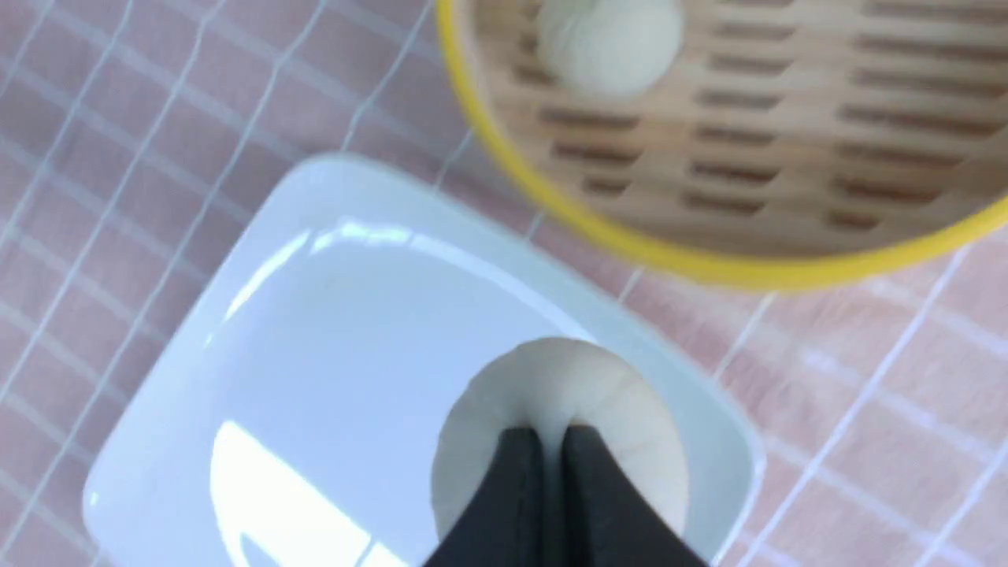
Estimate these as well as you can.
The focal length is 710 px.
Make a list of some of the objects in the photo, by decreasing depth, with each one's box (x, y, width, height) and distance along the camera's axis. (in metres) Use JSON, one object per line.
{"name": "white rectangular plate", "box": [83, 155, 680, 412], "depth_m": 0.339}
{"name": "bamboo steamer basket", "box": [438, 0, 570, 289], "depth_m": 0.266}

